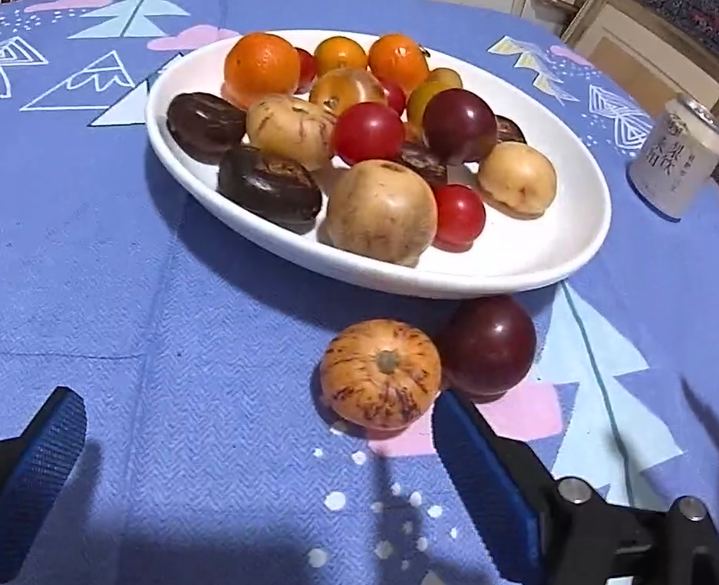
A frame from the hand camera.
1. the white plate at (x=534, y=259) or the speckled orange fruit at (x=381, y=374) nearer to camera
The speckled orange fruit, it seems.
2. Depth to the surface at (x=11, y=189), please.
Estimated at 192 mm.
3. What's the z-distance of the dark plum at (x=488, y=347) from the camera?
Somewhere near 166 mm.
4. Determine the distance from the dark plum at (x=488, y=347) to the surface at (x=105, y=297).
The distance is about 149 mm.
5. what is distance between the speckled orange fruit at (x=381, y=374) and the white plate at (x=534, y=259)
roughly 113 mm
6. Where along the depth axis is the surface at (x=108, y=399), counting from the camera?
The surface at (x=108, y=399) sits about 144 mm away.
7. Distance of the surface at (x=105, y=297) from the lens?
Roughly 169 mm from the viewpoint.
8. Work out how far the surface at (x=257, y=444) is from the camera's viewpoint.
Depth: 152 mm.
